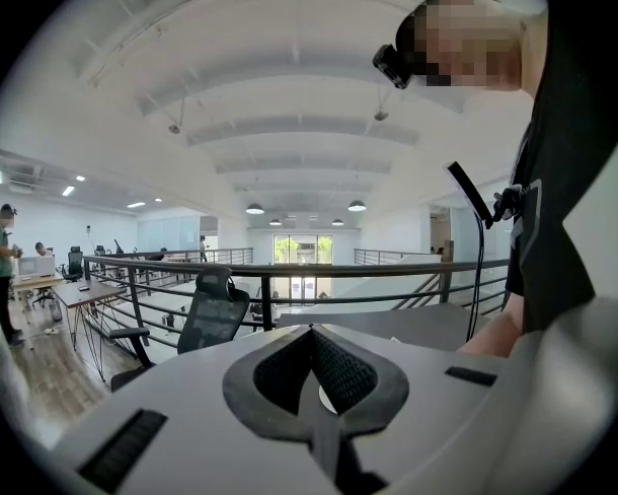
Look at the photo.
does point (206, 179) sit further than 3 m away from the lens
yes
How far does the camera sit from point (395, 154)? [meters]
3.78 m
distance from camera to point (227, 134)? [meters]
3.01 m
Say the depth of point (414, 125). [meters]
2.52 m
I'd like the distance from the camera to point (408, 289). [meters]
2.58 m
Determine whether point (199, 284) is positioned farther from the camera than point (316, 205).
no
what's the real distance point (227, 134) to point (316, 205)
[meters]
5.17 m
